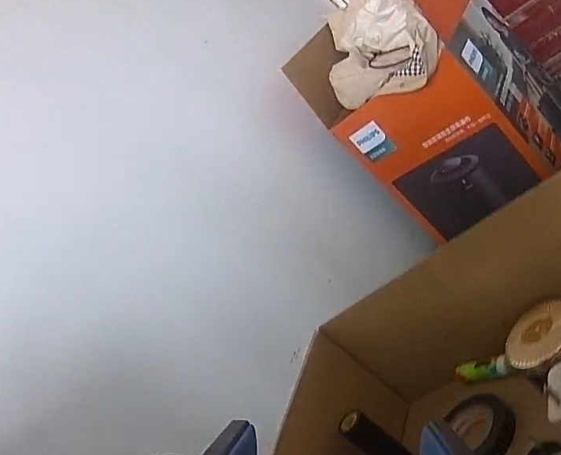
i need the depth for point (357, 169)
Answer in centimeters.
Somewhere near 175.2 centimeters.
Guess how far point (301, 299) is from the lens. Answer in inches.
55.0 inches or so.
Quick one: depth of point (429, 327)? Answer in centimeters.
About 46.4 centimeters.
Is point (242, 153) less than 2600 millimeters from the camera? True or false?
True
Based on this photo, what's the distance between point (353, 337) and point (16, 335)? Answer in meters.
That's roughly 0.712 meters.
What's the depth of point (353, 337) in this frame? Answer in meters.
Approximately 0.492 meters.
